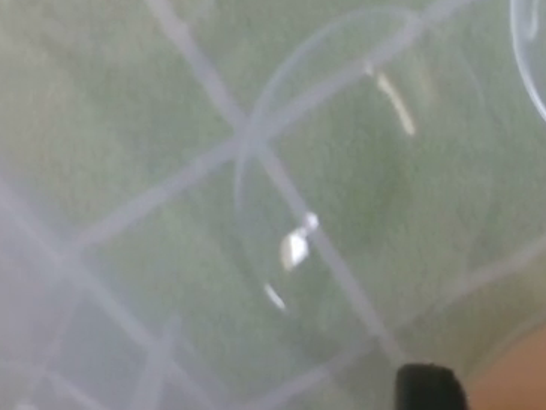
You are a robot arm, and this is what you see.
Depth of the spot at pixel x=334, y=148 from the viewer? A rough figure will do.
145 millimeters.
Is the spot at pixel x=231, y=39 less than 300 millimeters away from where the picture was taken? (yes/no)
Yes.
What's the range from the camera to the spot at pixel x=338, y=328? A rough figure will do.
154 millimeters.
